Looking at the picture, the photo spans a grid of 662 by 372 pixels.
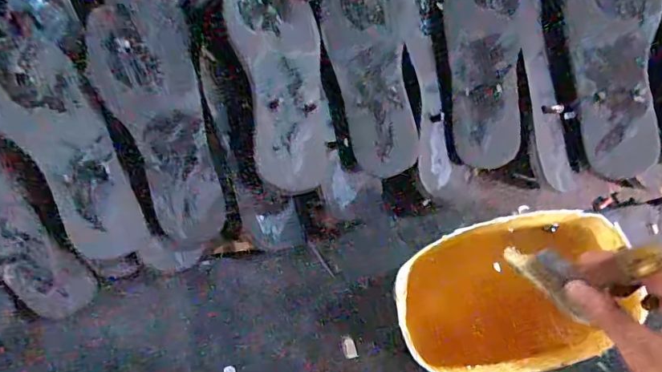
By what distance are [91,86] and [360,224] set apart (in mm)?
307

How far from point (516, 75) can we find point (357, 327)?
300 millimetres

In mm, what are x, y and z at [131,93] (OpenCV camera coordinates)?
(-198, -91, 512)

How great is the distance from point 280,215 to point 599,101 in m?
0.348

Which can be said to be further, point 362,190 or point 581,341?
point 362,190

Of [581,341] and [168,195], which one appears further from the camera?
[168,195]

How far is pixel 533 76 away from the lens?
496mm

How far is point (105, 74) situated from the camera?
0.518 meters

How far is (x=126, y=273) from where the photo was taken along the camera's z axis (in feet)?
1.603

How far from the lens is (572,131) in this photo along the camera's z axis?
0.496 meters

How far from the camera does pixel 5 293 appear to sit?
1.605ft

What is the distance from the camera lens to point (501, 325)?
405 millimetres

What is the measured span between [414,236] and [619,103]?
0.246 meters

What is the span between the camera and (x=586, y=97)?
492 millimetres

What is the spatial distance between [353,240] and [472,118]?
0.176m

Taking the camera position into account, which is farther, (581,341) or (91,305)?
(91,305)

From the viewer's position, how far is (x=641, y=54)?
474mm

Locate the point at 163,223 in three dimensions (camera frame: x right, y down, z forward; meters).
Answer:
(-0.167, 0.039, 0.502)

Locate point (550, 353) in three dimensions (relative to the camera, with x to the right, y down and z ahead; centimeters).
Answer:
(18.7, 14.3, 39.4)

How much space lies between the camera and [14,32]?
1.759 feet

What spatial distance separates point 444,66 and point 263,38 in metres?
0.186
